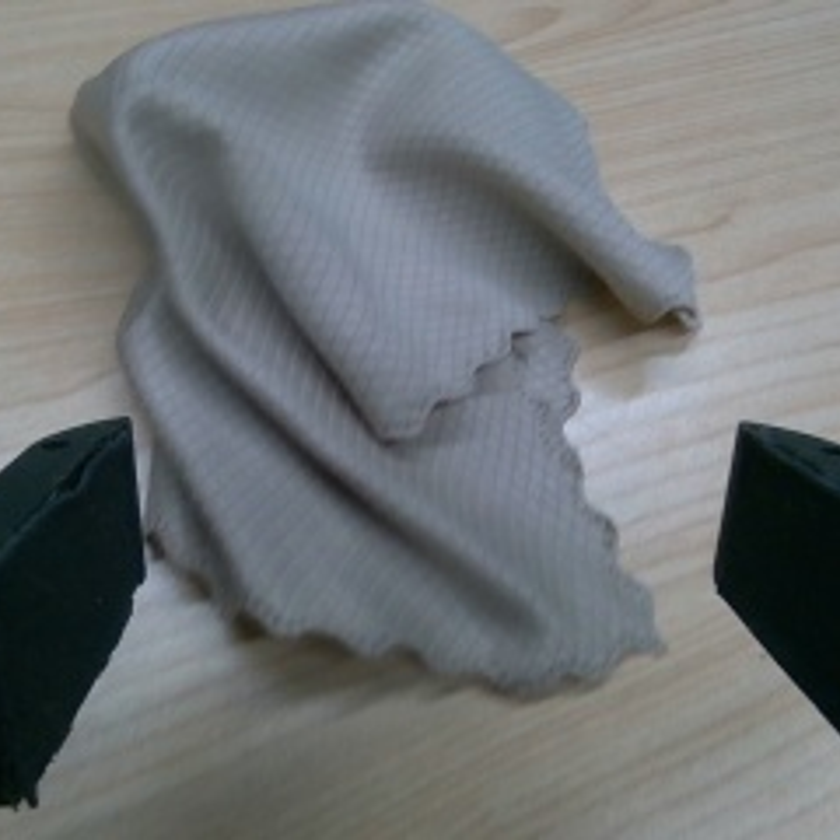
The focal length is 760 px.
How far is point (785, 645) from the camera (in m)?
0.09
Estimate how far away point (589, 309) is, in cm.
17.6
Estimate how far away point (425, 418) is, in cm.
15.1
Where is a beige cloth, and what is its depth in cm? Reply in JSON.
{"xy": [355, 166], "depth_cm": 17.1}
